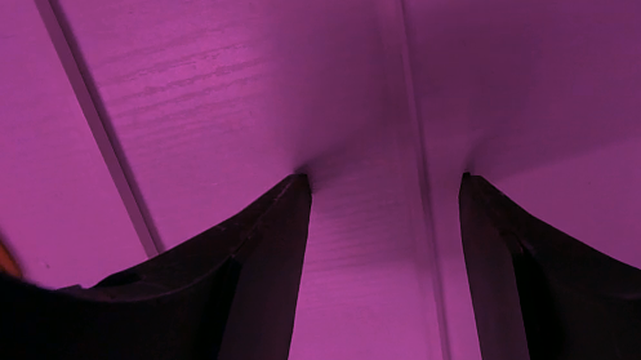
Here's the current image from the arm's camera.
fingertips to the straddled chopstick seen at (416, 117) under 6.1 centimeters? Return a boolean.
true
